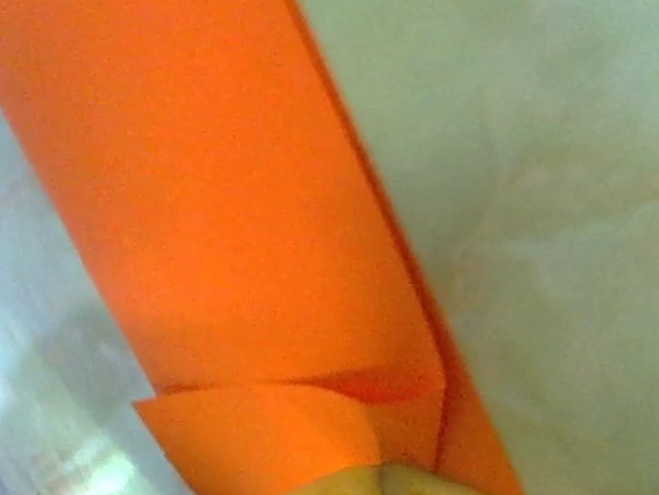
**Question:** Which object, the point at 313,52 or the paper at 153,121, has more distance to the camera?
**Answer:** paper at 153,121

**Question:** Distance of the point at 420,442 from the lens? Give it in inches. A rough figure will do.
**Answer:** 3

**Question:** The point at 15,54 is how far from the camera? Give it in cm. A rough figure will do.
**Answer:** 14

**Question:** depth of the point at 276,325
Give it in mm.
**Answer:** 101

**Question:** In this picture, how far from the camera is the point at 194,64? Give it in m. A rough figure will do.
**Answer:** 0.09

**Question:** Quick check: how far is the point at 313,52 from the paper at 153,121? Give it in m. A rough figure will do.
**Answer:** 0.04

